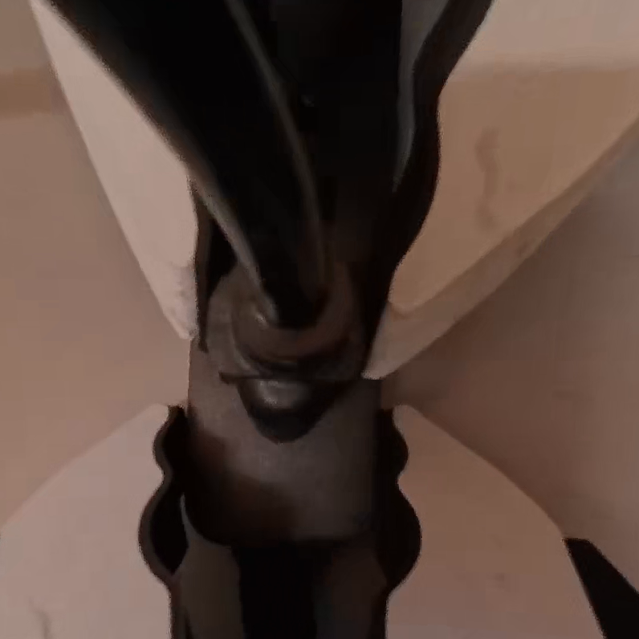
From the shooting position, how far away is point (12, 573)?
0.255 feet

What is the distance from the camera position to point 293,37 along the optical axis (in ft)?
0.450

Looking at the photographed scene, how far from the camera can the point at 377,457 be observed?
0.392 ft

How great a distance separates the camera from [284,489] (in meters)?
0.113

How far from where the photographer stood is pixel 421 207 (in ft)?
0.281

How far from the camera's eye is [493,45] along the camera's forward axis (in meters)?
0.075

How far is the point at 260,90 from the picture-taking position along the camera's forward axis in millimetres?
44

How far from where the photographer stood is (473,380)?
0.153 metres
